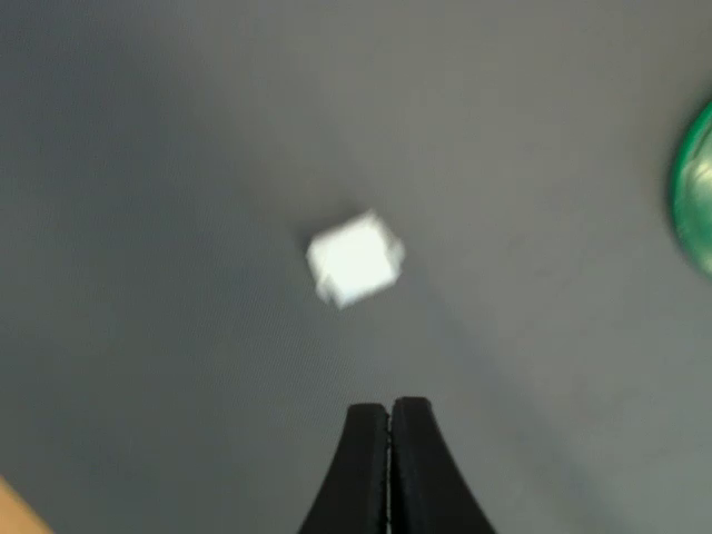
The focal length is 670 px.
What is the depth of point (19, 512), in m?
0.264
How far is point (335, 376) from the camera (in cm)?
26.0
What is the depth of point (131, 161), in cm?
23.1
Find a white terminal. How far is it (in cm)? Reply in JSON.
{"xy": [354, 258], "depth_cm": 23.6}
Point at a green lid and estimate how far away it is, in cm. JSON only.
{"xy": [691, 199], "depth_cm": 24.8}
